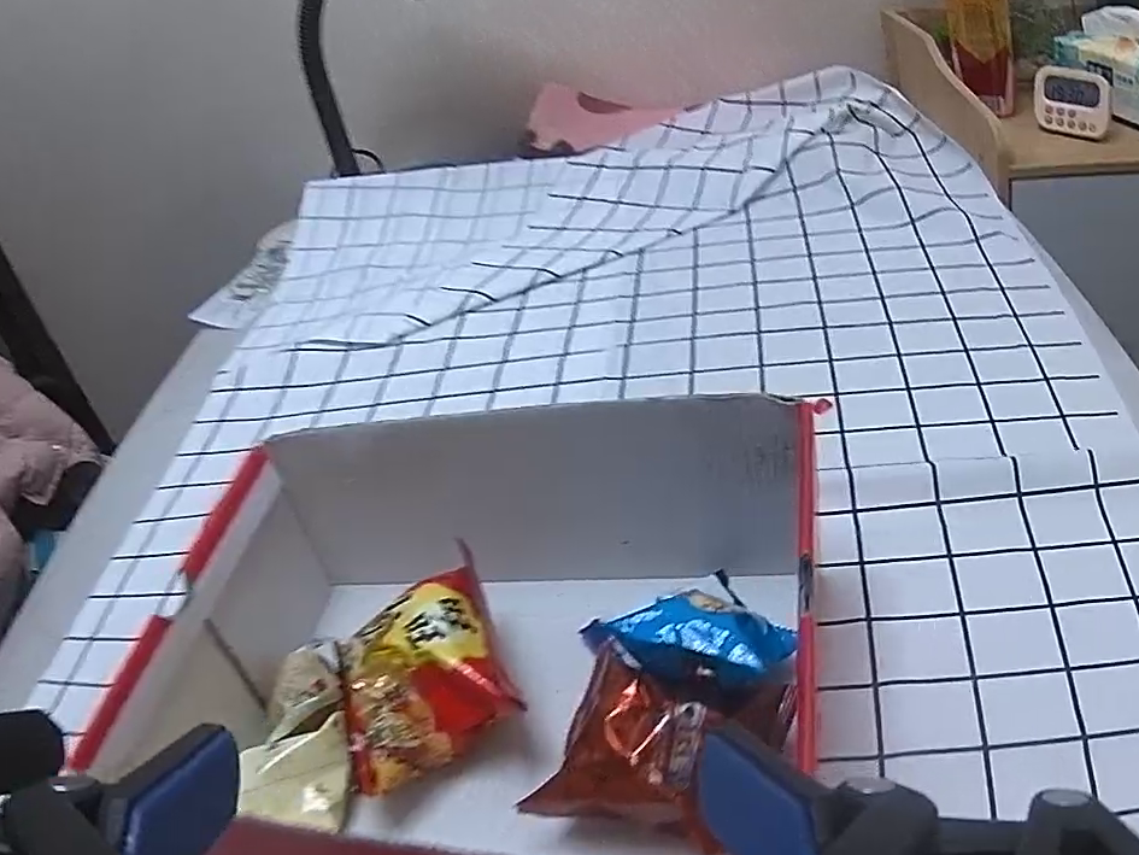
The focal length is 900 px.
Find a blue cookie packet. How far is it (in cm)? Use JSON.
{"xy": [688, 636], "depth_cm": 33.3}
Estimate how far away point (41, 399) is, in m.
1.117
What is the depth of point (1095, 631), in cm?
35.0
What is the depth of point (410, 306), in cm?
74.6
